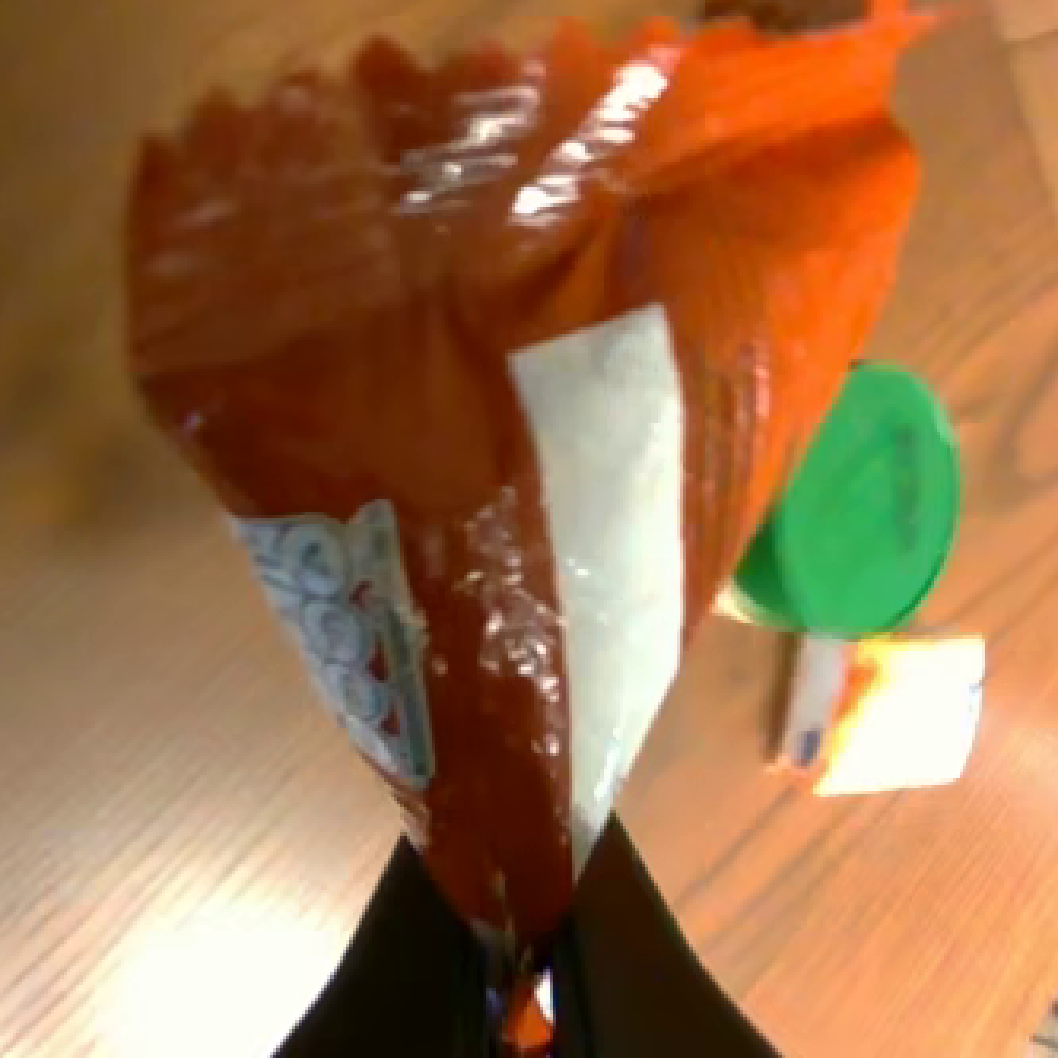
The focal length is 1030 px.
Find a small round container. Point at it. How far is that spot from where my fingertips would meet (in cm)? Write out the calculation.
Where the fingertips would meet: pixel (490, 860), depth ≈ 9.5 cm
Small round container: pixel (837, 576), depth ≈ 24.6 cm
Forward = object depth - fingertip depth = 24.6 - 9.5 = 15.1 cm
Right of the fingertips ≈ 8.3 cm
Down from the fingertips ≈ -1.2 cm
Distance = √(forward² + right² + down²) = √(15.1² + 8.3² + (-1.2)²) = 17.3 cm
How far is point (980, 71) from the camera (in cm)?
39.0
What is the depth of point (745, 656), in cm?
35.1
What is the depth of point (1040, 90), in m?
0.400
